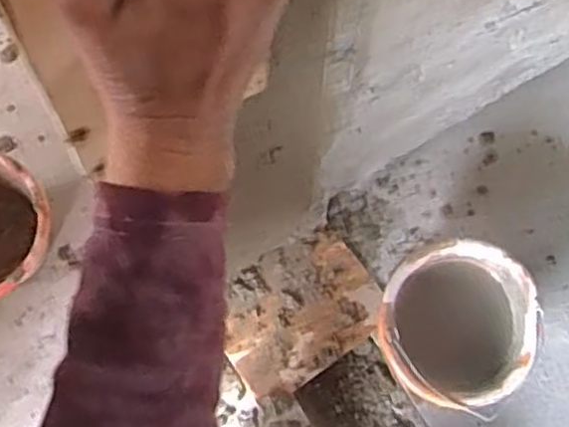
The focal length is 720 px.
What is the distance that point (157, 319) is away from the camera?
304 millimetres

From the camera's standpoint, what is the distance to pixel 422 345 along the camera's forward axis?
1100mm

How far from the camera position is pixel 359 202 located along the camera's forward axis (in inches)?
50.74

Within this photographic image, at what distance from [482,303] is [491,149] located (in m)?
0.336

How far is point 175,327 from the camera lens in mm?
308

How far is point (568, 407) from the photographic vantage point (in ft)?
3.836

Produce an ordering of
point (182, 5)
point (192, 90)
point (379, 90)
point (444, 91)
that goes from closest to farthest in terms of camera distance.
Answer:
point (182, 5) → point (192, 90) → point (379, 90) → point (444, 91)

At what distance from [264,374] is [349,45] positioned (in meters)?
0.725

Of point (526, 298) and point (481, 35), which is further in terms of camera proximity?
point (526, 298)

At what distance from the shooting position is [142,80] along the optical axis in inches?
10.59

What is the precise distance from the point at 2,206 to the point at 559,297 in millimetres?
980

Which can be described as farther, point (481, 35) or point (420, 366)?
point (420, 366)

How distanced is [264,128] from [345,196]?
2.071 ft

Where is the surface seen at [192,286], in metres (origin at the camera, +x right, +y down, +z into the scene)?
(-0.040, 0.032, 0.311)

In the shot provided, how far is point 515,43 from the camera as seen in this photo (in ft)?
3.239

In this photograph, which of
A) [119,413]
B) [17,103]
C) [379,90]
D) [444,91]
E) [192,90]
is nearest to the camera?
[192,90]

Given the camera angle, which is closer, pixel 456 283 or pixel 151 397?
pixel 151 397

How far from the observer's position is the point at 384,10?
0.658 metres

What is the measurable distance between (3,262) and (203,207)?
1.032m

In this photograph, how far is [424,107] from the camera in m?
1.042

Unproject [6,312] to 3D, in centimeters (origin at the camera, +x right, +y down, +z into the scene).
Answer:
(-48.6, 17.3, 125.2)

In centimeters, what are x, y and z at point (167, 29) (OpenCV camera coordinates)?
(-4.1, -6.4, 25.4)

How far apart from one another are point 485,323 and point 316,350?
289mm
